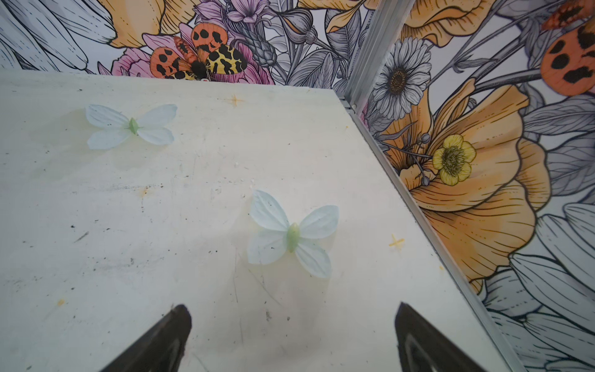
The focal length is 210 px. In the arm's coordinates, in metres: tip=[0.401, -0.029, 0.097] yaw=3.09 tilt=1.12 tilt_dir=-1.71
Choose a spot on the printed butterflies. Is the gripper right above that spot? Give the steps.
Printed butterflies: at (291, 236)
Spot straight below the gripper: (269, 335)
Gap right in the picture ≈ 0.019 m
Gap up in the picture ≈ 0.082 m
Picture right, in the arm's axes = (cos(yaw), sin(yaw)) = (cos(3.09), sin(3.09)) = (-0.999, 0.052)
Picture up, in the arm's axes = (-sin(yaw), cos(yaw)) = (-0.052, -0.999)
Move = gap right * picture right + gap up * picture up = 0.019 * (-0.999, 0.052) + 0.082 * (-0.052, -0.999) = (-0.023, -0.081) m
Target = tip + move = (0.401, -0.029) + (-0.023, -0.081) = (0.378, -0.110) m
Length of the move = sqrt((-0.023)^2 + (-0.081)^2) = 0.084 m
Lined up (within 0.02 m)? 0.084 >= 0.02, so no
